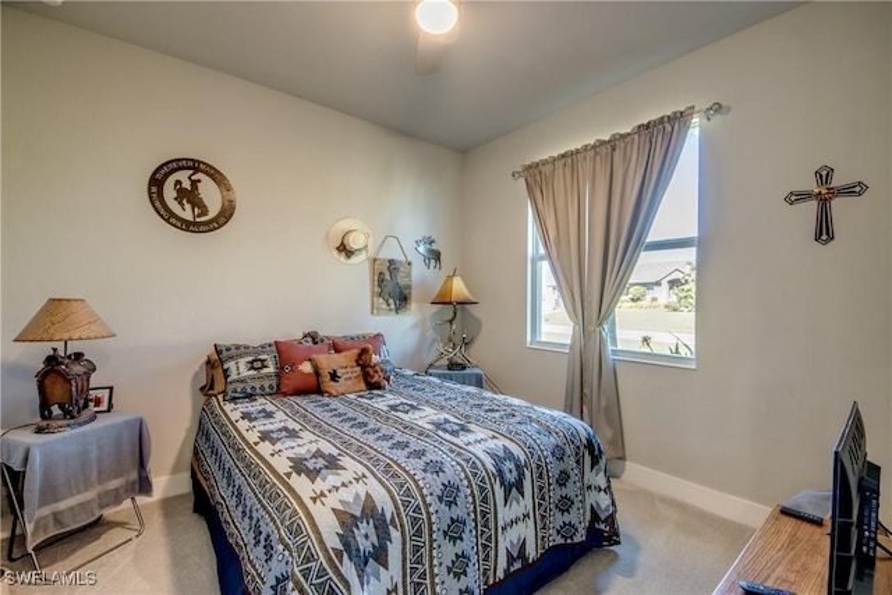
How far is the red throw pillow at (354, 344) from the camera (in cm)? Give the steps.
Edge pixels: (332, 344), (382, 344)
True span ≈ 36.6 cm
Span in pixels = 382 - 332 = 50 px
Focal length ≈ 390 px
Distance from the camera = focal length · true span / span in pixels = 390 · 36.6 / 50 = 285.5 cm
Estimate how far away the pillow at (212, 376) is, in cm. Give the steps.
Edge pixels: (214, 350), (206, 396)
True span ≈ 29.7 cm
Span in pixels = √((214 - 206)² + (396 - 350)²) = 47 px
Distance from the camera = focal length · true span / span in pixels = 390 · 29.7 / 47 = 246.4 cm
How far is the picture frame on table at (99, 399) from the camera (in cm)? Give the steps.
Edge pixels: (101, 386), (101, 413)
True span ≈ 15.1 cm
Span in pixels = 413 - 386 = 27 px
Distance from the camera = focal length · true span / span in pixels = 390 · 15.1 / 27 = 218.1 cm
